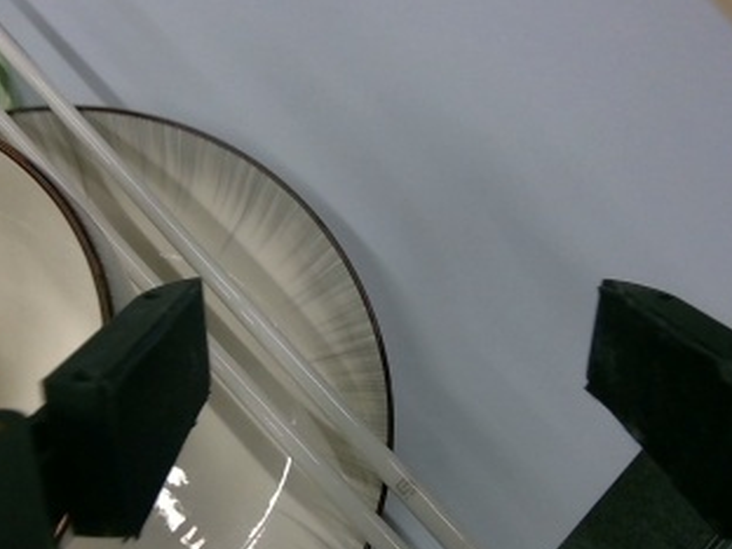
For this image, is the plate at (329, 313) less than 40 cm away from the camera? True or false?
true
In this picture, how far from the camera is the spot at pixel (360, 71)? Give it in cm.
About 19.7 cm from the camera.
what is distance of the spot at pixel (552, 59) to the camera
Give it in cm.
I'd estimate 20.9 cm.
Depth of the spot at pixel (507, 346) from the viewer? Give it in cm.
Estimated at 18.7 cm.
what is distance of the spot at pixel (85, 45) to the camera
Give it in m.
0.183 m or so.
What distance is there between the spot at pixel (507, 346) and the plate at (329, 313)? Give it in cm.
Straight line: 7.1 cm.
